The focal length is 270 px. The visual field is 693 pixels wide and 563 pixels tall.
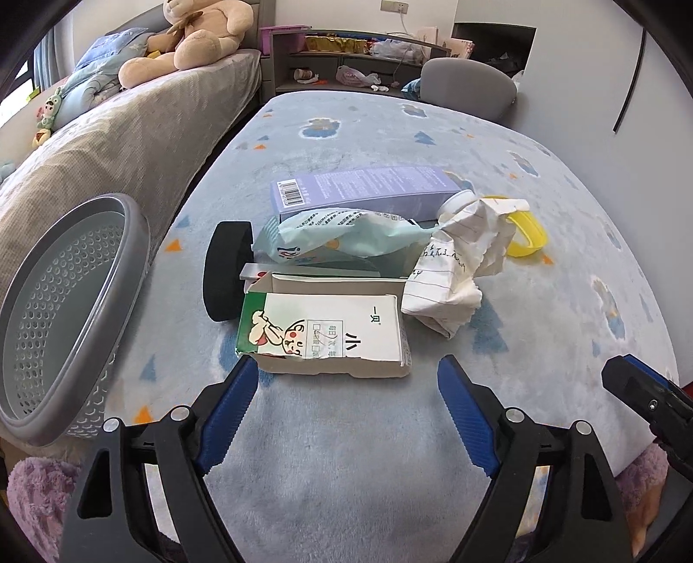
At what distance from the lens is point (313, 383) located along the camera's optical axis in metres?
0.137

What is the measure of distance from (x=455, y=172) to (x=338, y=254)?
23.3cm

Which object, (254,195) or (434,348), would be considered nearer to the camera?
(434,348)

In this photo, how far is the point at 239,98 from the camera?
93.3 centimetres

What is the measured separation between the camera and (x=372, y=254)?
0.142 m

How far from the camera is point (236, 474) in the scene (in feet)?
0.341

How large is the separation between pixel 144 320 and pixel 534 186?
19.18 inches

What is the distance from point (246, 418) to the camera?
12.2 centimetres

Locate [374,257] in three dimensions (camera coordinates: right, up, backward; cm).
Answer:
(1.4, 2.1, -14.6)

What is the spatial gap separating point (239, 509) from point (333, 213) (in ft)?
0.537

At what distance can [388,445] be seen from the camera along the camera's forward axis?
0.121 metres

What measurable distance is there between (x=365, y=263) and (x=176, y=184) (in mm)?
849

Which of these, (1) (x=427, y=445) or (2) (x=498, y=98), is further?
(2) (x=498, y=98)

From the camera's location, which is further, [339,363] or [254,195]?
[254,195]

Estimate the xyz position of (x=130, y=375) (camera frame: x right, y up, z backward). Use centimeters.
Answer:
(-13.9, -5.0, -12.2)

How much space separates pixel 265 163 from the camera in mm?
252

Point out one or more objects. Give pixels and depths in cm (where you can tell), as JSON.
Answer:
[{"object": "grey perforated bin", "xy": [56, 303]}, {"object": "purple box", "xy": [368, 193], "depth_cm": 18.0}, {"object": "black roll", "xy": [228, 271], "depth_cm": 13.1}, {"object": "pale green wrapper", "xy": [342, 236], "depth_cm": 13.6}, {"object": "grey chair", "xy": [468, 87], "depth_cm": 61.1}, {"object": "blue fleece table", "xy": [347, 468], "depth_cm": 11.3}]

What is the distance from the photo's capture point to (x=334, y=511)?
9.9 centimetres
